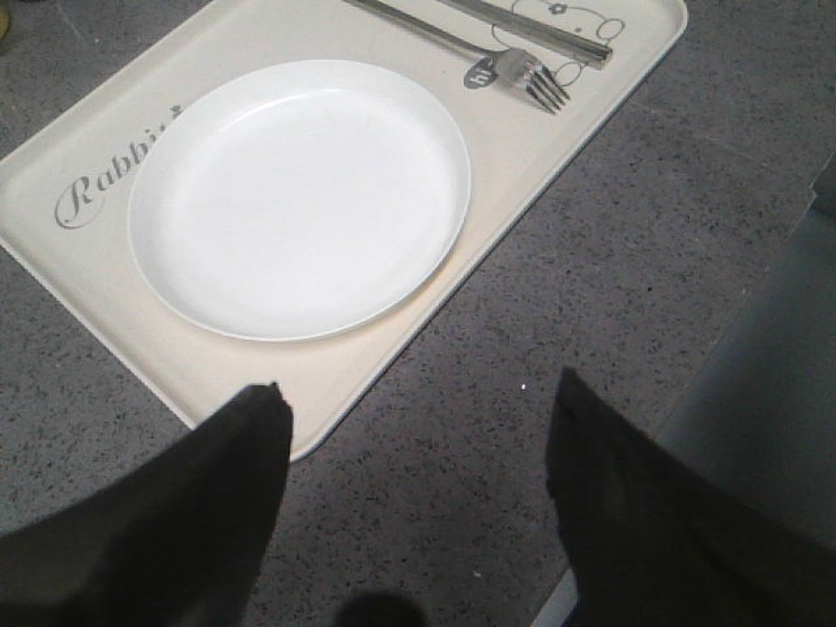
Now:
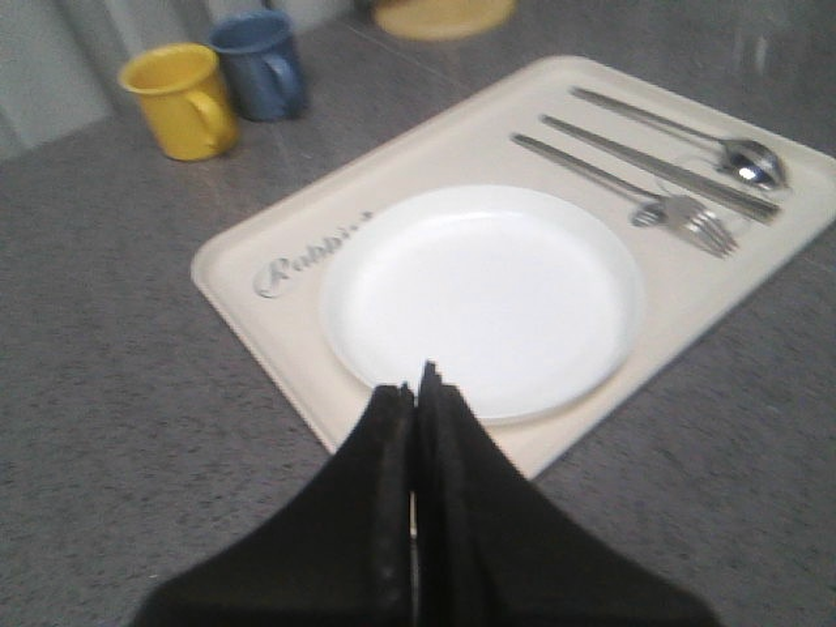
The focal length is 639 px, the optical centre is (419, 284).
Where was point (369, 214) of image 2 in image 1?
[177, 109]
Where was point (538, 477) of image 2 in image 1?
[379, 379]
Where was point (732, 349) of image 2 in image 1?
[561, 213]
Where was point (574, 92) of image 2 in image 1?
out of view
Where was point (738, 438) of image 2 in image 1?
[566, 305]
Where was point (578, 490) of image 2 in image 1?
[417, 385]
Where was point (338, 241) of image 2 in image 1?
[145, 146]
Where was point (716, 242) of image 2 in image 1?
[548, 97]
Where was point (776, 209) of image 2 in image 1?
[609, 51]
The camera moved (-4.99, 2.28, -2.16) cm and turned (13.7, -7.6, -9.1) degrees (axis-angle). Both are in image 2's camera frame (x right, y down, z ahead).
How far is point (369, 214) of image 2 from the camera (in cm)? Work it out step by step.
In image 1: (177, 109)
Lens distortion: small
Corrected for the turn = (177, 109) rotated by (-13.7, 7.6, 9.1) degrees = (294, 242)
Disparity in x = 294 - 369 = -75 px
Pixels from centre = 294 - 419 = -125 px
Depth = (focal length * move right - pixels from centre * move ahead) / disparity = (639 * (-4.99) - (-125) * (-2.16)) / (-75) = (-3188.61 - 270) / (-75) = -3458.61 / (-75) = 46.1 cm
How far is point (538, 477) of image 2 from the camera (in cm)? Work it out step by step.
In image 1: (379, 379)
Lens distortion: small
Corrected for the turn = (379, 379) rotated by (-13.7, 7.6, 9.1) degrees = (436, 542)
Disparity in x = 436 - 538 = -102 px
Pixels from centre = 436 - 419 = 17 px
Depth = (focal length * move right - pixels from centre * move ahead) / disparity = (639 * (-4.99) - 17 * (-2.16)) / (-102) = (-3188.61 - (-36.72)) / (-102) = -3151.89 / (-102) = 30.9 cm
